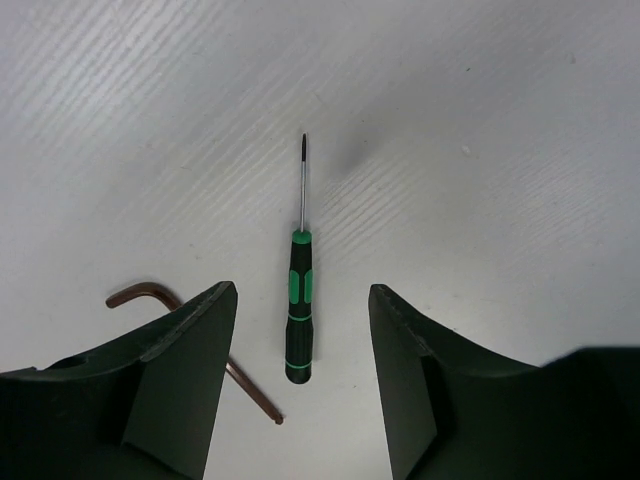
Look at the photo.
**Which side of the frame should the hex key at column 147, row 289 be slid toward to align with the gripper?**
right

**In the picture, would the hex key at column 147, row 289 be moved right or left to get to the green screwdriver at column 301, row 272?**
right

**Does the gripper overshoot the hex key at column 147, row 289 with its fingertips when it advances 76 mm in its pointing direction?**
yes

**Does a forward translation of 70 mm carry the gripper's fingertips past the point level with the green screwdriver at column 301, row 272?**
yes

